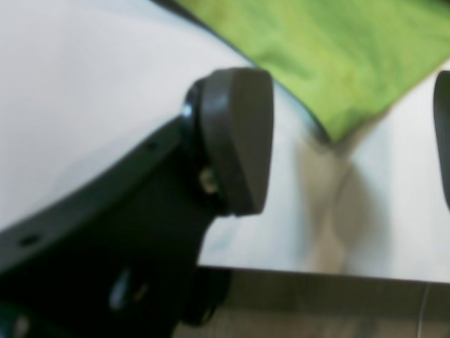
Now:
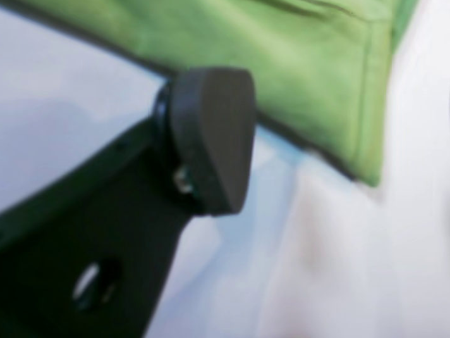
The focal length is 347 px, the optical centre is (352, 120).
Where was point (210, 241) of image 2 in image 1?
[389, 118]
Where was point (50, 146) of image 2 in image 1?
[208, 33]
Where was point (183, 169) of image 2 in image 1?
on the gripper
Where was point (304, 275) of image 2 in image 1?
out of view
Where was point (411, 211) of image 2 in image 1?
out of view
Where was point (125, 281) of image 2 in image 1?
on the gripper
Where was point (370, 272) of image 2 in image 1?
out of view
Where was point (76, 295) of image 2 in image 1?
on the gripper
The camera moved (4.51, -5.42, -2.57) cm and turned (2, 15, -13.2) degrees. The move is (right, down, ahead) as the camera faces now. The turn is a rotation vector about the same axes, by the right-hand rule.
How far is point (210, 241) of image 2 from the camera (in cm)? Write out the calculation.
Same point in image 1: (389, 118)
Lens distortion: small
Corrected for the turn = (389, 118) rotated by (-2, -15, 13.2) degrees = (296, 128)
Shift in y = 128 - 241 = -113 px
Pixels from centre = 128 - 120 = 8 px
Depth = (focal length · move down - pixels from centre · move ahead) / shift = (347 · (-5.42) - 8 · (-2.57)) / (-113) = (-1880.74 - (-20.56)) / (-113) = -1860.18 / (-113) = 16.5 cm
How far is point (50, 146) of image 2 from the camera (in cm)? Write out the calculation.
Same point in image 1: (208, 33)
Lens distortion: small
Corrected for the turn = (208, 33) rotated by (-2, -15, 13.2) degrees = (117, -13)
Shift in y = -13 - 146 = -159 px
Pixels from centre = -13 - 120 = -133 px
Depth = (focal length · move down - pixels from centre · move ahead) / shift = (347 · (-5.42) - (-133) · (-2.57)) / (-159) = (-1880.74 - 341.81) / (-159) = -2222.55 / (-159) = 14.0 cm
